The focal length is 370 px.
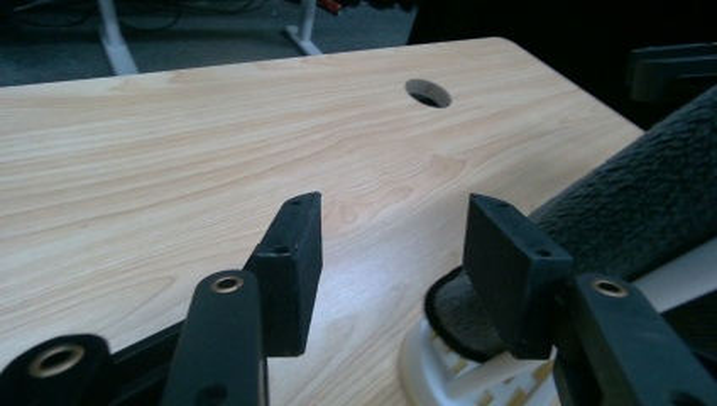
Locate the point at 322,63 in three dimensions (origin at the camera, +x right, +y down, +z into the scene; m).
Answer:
(-0.035, -0.135, 0.353)

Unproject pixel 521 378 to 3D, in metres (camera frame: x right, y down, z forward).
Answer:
(0.080, 0.086, 0.180)

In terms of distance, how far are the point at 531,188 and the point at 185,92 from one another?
0.286 metres

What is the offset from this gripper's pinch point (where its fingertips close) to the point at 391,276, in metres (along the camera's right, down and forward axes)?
(0.009, 0.035, 0.101)

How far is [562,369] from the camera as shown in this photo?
0.219 ft

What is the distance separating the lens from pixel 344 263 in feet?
0.694

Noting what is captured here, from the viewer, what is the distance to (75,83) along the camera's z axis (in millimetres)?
248

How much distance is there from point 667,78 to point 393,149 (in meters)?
0.178

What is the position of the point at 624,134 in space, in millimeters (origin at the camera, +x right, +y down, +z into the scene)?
(311, -81, 425)

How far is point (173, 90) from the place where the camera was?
270 mm

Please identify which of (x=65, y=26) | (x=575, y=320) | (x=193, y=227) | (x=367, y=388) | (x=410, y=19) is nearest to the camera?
(x=575, y=320)

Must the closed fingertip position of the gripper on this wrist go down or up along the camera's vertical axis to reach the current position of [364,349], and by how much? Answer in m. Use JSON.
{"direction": "down", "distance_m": 0.065}

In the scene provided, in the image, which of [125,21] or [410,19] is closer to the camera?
[125,21]

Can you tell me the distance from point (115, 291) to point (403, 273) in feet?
0.483

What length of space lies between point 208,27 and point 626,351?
1.819m

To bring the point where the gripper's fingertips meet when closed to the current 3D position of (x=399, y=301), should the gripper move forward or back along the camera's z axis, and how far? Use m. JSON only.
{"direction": "forward", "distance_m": 0.091}

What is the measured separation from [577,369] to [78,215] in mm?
223

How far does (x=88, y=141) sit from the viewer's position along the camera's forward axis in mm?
220

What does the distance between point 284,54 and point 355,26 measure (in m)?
0.622

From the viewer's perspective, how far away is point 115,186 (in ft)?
0.672

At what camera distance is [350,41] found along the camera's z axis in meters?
1.860

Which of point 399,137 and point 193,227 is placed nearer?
point 193,227

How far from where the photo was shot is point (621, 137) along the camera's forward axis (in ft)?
1.365

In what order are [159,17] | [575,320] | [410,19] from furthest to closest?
[410,19], [159,17], [575,320]

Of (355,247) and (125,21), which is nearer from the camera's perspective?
(355,247)

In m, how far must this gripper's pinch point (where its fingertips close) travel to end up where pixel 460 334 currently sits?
0.048

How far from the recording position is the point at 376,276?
0.212 m
